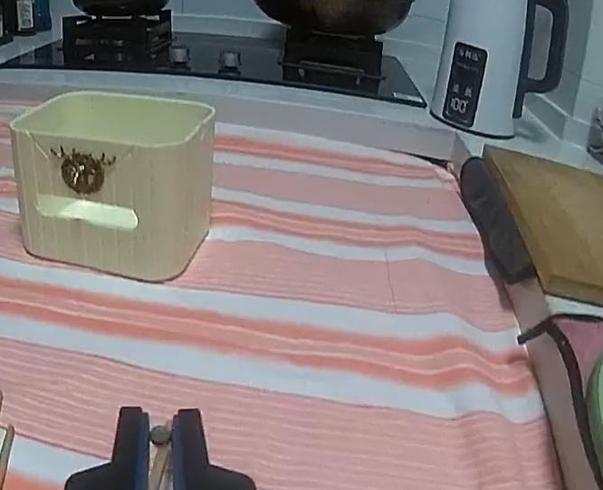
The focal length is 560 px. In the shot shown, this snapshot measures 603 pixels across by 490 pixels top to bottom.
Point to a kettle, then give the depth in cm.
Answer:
(492, 60), 74.0 cm

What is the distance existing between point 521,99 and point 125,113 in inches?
22.77

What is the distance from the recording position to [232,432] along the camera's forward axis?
0.338 metres

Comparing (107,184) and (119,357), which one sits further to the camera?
(107,184)

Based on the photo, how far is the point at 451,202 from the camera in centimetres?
68.0

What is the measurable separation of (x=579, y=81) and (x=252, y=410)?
79.8 cm

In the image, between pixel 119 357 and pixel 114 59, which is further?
pixel 114 59

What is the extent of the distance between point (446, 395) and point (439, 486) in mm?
84

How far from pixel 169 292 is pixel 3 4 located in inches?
41.97

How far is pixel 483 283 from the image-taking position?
529mm

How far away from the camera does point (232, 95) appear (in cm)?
79.5

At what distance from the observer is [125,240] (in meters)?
0.449

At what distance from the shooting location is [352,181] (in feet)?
2.325

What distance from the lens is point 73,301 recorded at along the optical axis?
1.390ft

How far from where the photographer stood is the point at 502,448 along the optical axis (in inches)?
13.67

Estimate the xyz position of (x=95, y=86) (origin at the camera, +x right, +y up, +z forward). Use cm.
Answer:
(-30.7, 25.0, 79.3)

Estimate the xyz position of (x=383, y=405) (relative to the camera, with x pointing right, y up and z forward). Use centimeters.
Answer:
(6.1, -11.0, 37.8)

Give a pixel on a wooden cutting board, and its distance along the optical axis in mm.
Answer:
(592, 229), 511 mm

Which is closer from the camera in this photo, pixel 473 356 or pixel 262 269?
pixel 473 356

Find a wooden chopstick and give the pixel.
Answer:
[158, 435]
